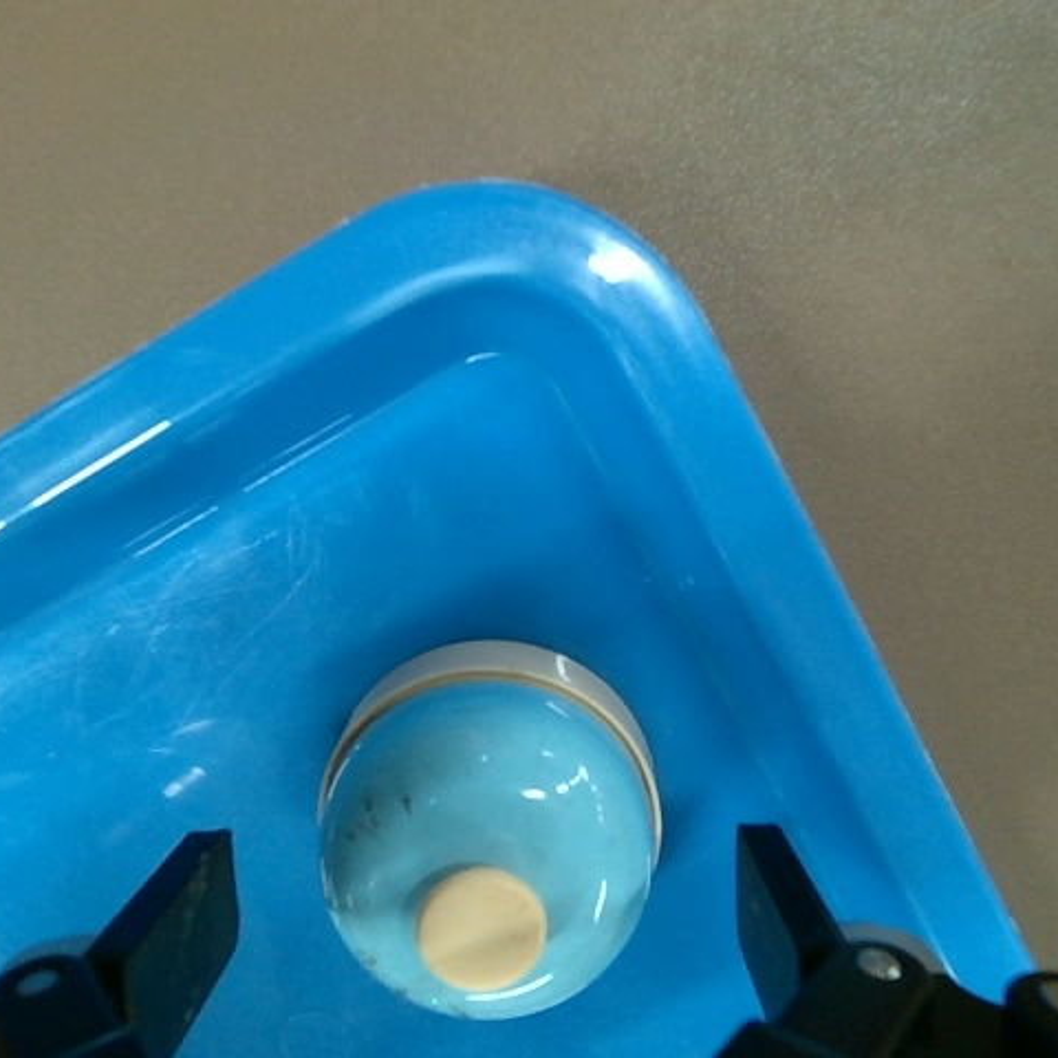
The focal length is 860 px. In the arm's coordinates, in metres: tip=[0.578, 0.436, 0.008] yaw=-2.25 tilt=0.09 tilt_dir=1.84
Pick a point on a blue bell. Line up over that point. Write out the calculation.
Blue bell: at (490, 860)
Where the gripper would land: (484, 842)
Offset right in the picture ~ 0.004 m
Offset up in the picture ~ 0.015 m (measured in the arm's xy plane; from this camera angle, the point appears below the landing spot)
Picture right, in the arm's axes = (cos(yaw), sin(yaw)) = (cos(-2.25), sin(-2.25)) = (-0.628, -0.778)
Picture up, in the arm's axes = (-sin(yaw), cos(yaw)) = (0.778, -0.628)
Move = offset right * picture right + offset up * picture up = 0.004 * (-0.628, -0.778) + 0.015 * (0.778, -0.628) = (0.009, -0.013) m
Target = tip + move = (0.578, 0.436) + (0.009, -0.013) = (0.587, 0.423) m
Distance to move = sqrt(0.009**2 + (-0.013)**2) = 0.016 m
Lined up already (within 0.02 m)? 0.016 < 0.02, so yes
